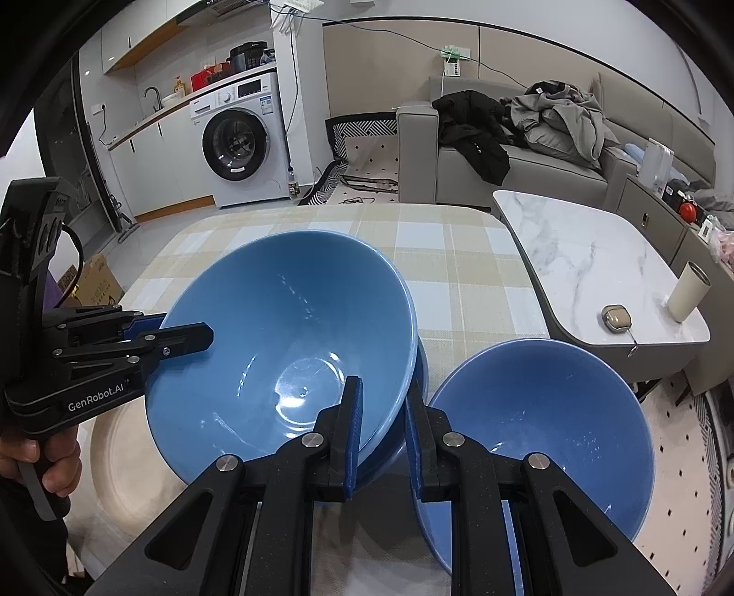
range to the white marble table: 502 millimetres
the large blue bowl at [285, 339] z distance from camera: 206 millimetres
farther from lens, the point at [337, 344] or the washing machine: the washing machine
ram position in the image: no ram visible
